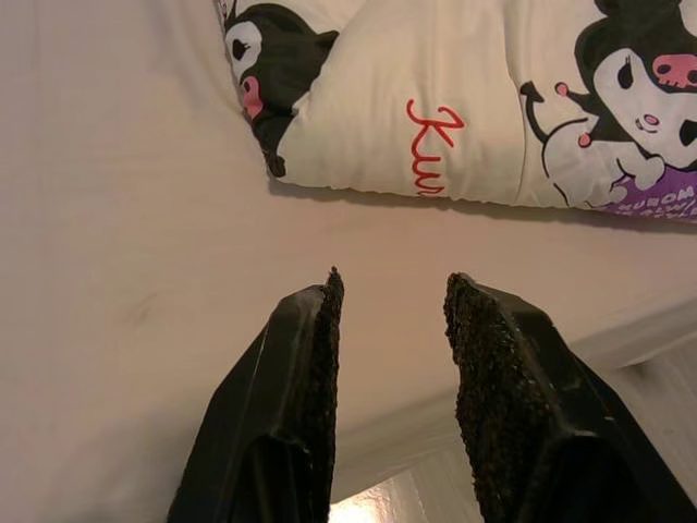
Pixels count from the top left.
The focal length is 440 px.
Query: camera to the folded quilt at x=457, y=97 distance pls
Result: 33.3cm
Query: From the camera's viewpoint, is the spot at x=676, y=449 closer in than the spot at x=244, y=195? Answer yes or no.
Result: no
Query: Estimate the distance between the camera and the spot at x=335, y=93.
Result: 33.0cm
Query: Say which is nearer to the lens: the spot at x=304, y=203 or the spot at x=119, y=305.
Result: the spot at x=119, y=305
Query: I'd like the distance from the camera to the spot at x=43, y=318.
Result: 30.1cm
